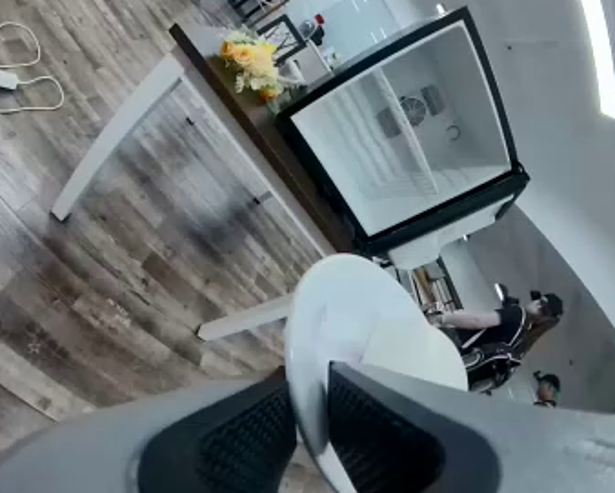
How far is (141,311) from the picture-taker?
0.918 m

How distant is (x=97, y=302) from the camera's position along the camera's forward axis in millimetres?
786

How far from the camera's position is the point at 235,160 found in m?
1.890

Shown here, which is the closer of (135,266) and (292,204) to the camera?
(292,204)

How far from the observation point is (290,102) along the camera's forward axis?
0.581 metres

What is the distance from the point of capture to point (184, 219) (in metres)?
1.290

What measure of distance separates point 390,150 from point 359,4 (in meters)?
4.150

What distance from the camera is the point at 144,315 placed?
0.926 meters

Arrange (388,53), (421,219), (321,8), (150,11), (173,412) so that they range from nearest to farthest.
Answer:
1. (173,412)
2. (388,53)
3. (421,219)
4. (150,11)
5. (321,8)

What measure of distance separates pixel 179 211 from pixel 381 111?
1.027 m

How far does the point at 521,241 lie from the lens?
3549 mm

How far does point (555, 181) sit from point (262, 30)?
3.821 meters

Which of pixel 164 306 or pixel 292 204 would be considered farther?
pixel 164 306

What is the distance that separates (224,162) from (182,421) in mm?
1879

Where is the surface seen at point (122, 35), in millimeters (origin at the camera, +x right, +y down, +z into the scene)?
(-1164, -1292, 1251)

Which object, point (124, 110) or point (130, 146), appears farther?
point (130, 146)

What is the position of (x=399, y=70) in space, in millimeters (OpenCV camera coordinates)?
(253, -488, 651)

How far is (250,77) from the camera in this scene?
0.522 m

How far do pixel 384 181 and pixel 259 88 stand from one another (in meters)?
0.503

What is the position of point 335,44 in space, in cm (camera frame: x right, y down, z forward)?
(41.9, -311.5, 360.9)

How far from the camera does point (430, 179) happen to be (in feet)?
2.187

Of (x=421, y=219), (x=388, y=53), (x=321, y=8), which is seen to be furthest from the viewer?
(x=321, y=8)

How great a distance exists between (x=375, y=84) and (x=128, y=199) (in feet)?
3.417
